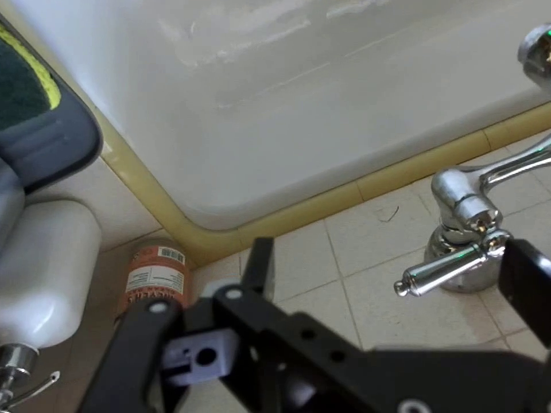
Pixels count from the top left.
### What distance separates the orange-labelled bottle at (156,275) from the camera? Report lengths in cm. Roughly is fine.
About 43 centimetres.

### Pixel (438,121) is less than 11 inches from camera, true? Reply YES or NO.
NO.

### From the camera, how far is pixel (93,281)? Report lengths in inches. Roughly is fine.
About 20 inches.

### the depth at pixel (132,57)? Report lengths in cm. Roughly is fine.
About 46 centimetres.

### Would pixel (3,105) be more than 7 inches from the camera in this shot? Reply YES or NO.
YES.

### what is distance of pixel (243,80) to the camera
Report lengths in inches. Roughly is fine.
About 21 inches.

